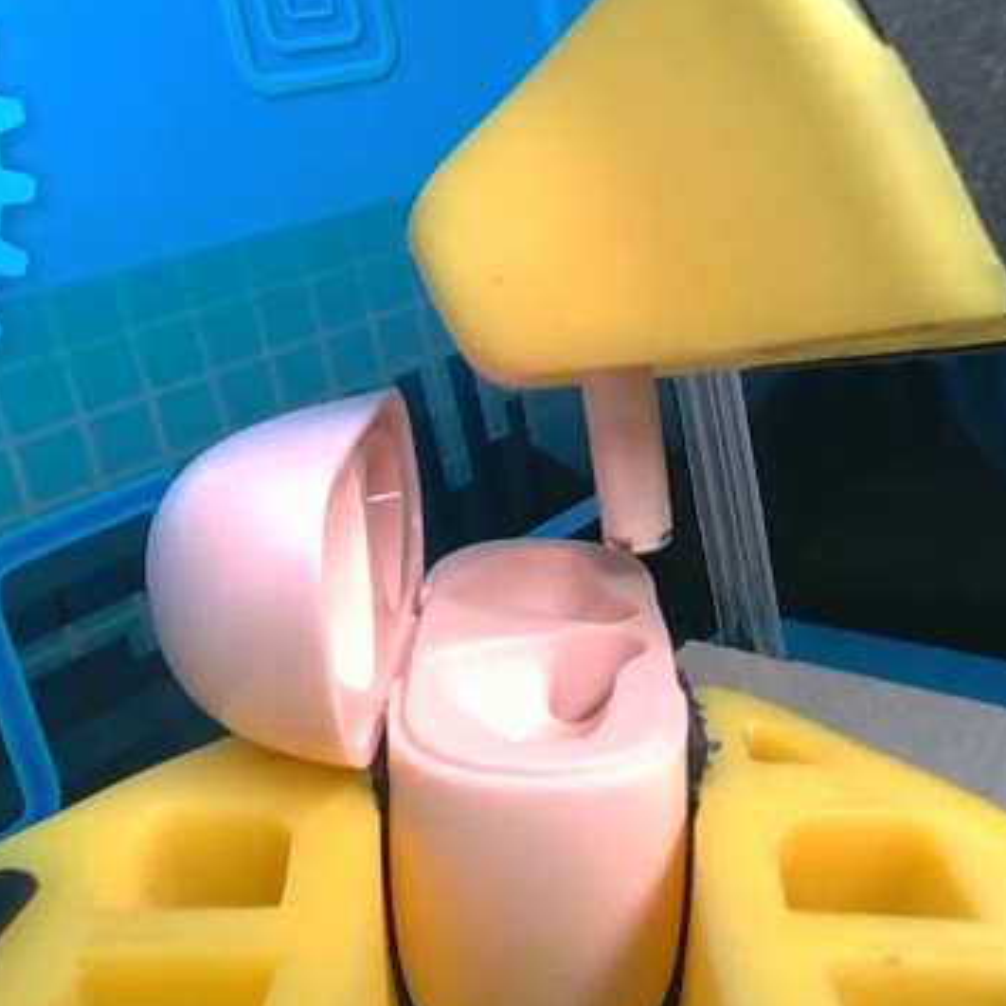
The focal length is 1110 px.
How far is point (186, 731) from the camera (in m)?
0.596
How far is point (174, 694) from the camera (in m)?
0.591
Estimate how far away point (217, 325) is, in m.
0.612
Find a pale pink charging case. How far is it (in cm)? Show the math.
Location: (515, 669)
Opposite edges: (267, 423), (668, 981)
Size in the image = sqrt((668 - 267)**2 + (981 - 423)**2) = 687 px
True size ~ 4.5 cm
Distance = focal length * true size / size in the image = 1110 * 4.5 / 687 = 7.3 cm
